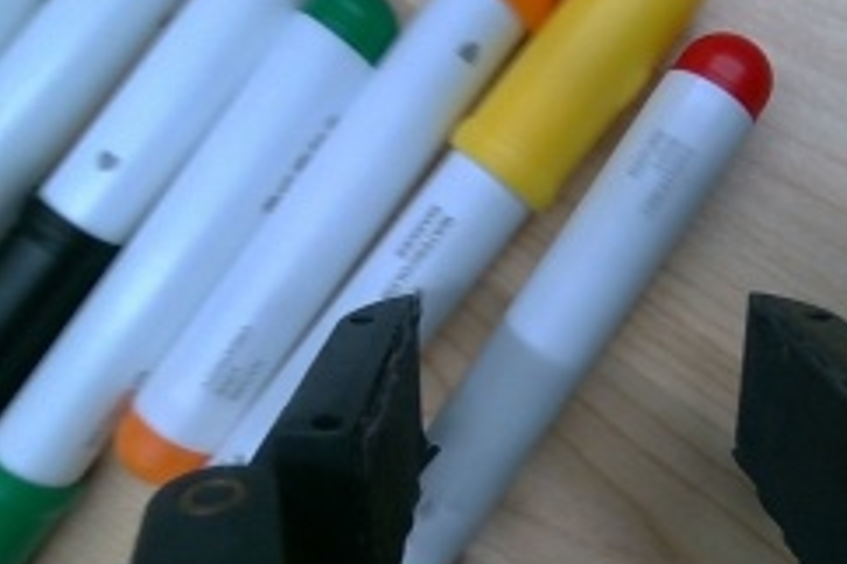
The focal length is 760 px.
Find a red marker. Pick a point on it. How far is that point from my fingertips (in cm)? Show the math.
Where the fingertips would meet: at (577, 342), depth ~ 11.2 cm
Red marker: at (600, 246), depth ~ 10.6 cm
Forward = object depth - fingertip depth = 10.6 - 11.2 = -0.6 cm
Right of the fingertips ~ 0.3 cm
Down from the fingertips ~ -1.4 cm
Distance = sqrt(forward**2 + right**2 + down**2) = sqrt((-0.6)**2 + 0.3**2 + (-1.4)**2) = 1.6 cm
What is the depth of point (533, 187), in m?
0.109
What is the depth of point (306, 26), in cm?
11.2
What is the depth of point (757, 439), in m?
0.091
